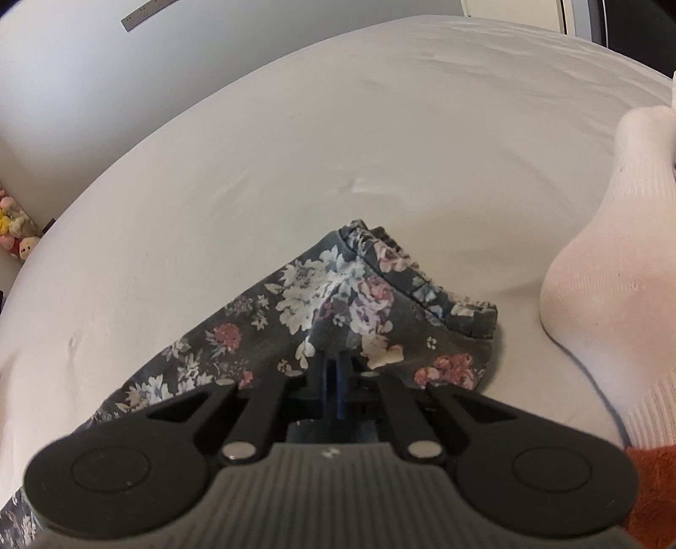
Given the spot at (536, 63) and the spot at (339, 11), return the one closer to the camera.
spot at (536, 63)
Given the spot at (148, 171) and the spot at (402, 77), return the one closer to the camera.
spot at (402, 77)
Given the spot at (565, 103) and the spot at (241, 149), return the one closer to the camera.
spot at (565, 103)
